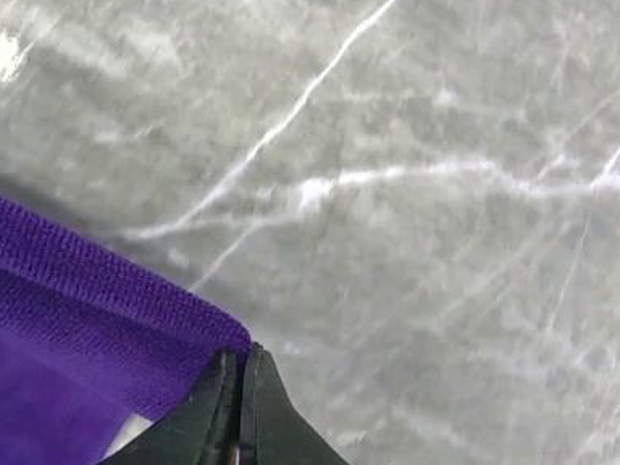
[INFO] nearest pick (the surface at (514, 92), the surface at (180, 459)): surface at (180, 459)
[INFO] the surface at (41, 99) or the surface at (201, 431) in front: surface at (201, 431)
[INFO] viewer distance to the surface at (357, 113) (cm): 24.7
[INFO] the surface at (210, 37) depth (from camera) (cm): 22.7
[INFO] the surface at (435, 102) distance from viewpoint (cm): 25.7
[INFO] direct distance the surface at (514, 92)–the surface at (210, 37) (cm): 12.4
